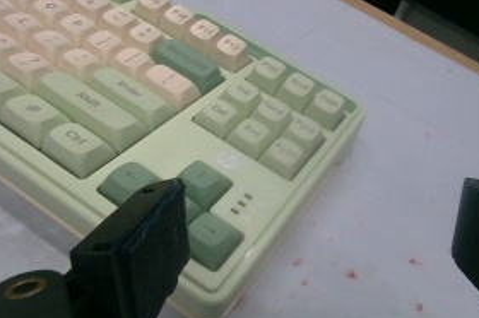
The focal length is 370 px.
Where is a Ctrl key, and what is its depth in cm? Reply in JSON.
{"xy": [72, 146], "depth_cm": 14.5}
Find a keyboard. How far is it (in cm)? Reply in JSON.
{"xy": [105, 94], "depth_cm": 17.2}
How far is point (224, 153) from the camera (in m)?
0.174
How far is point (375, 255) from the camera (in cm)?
19.5
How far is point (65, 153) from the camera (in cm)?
14.5
